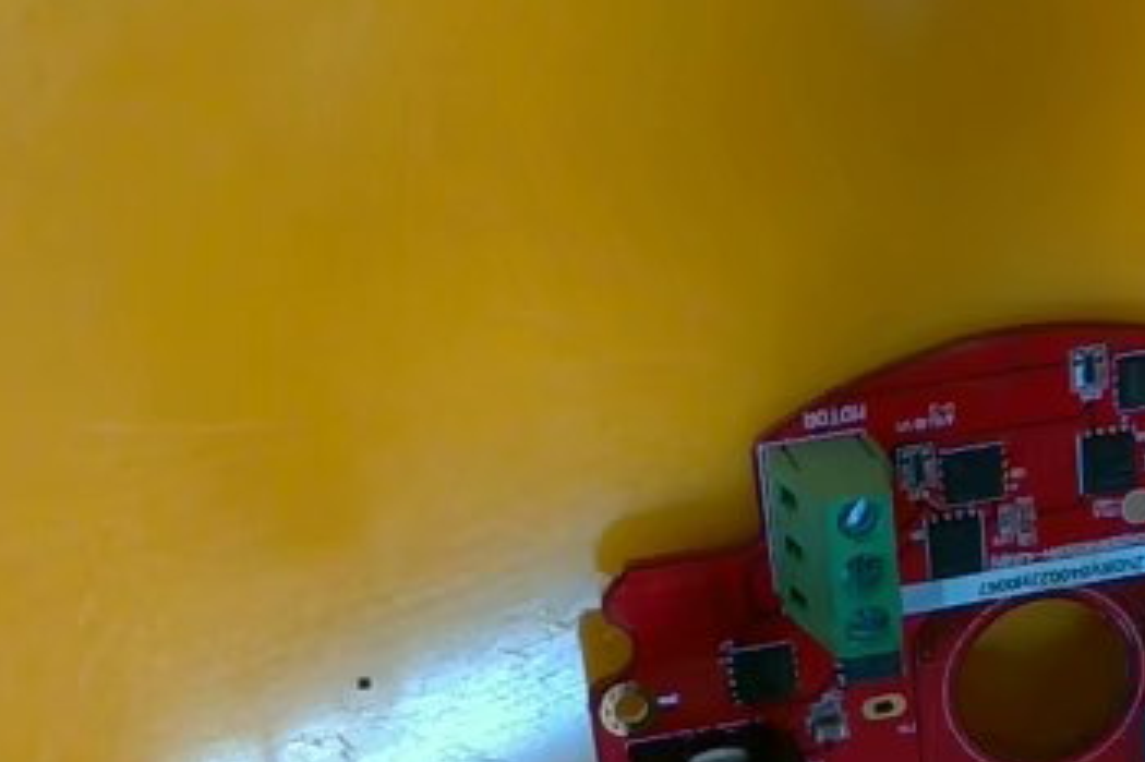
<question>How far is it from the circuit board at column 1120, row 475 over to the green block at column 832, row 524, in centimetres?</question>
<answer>Somewhere around 3.6 cm.</answer>
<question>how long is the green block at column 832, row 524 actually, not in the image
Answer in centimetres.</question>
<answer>It comes to about 2.0 cm.</answer>
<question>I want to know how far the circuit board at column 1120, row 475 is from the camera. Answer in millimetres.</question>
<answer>The camera is 128 mm from the circuit board at column 1120, row 475.</answer>
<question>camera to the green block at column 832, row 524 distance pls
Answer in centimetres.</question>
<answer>About 11.1 cm from the camera.</answer>
